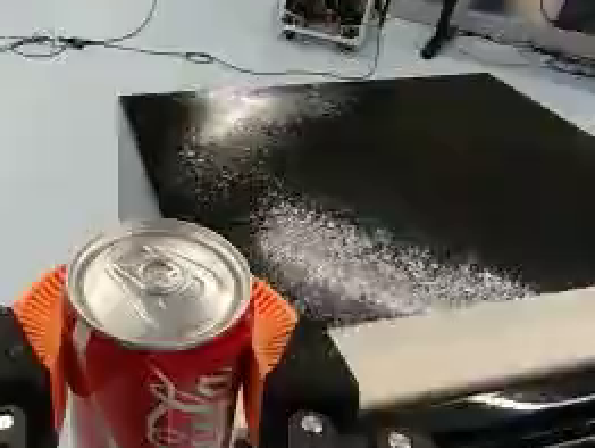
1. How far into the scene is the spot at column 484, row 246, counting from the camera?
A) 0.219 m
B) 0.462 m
B
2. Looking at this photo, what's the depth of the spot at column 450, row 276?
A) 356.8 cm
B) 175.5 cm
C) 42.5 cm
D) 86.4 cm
C
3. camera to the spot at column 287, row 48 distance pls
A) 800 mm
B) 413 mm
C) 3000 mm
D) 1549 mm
C
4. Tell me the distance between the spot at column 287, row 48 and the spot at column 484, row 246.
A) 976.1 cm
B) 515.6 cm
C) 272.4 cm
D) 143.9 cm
C
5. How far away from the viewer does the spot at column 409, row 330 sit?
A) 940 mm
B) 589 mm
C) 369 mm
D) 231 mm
C
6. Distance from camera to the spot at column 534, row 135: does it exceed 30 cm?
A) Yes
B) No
A
